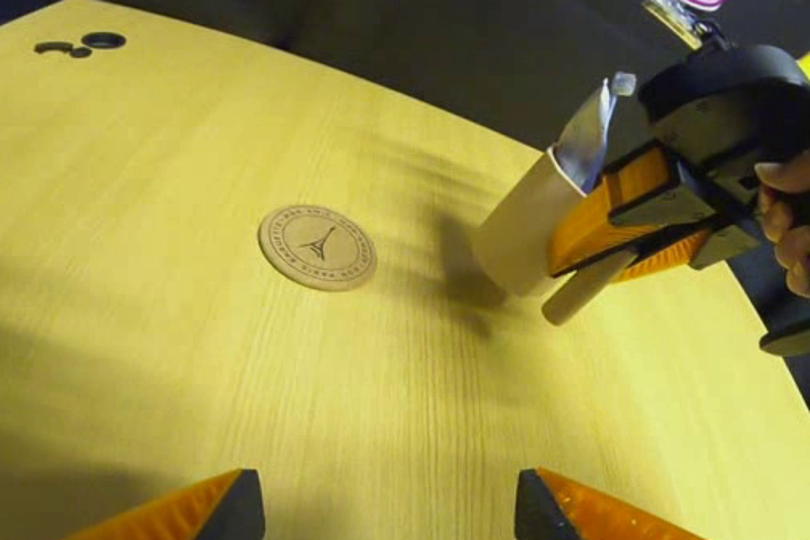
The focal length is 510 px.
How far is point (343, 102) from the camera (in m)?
0.584
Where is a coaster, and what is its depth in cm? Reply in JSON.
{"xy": [320, 245], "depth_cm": 38.5}
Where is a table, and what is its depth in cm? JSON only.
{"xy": [12, 307], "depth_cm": 23.1}
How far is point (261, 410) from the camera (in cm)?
26.4
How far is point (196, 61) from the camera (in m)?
0.515
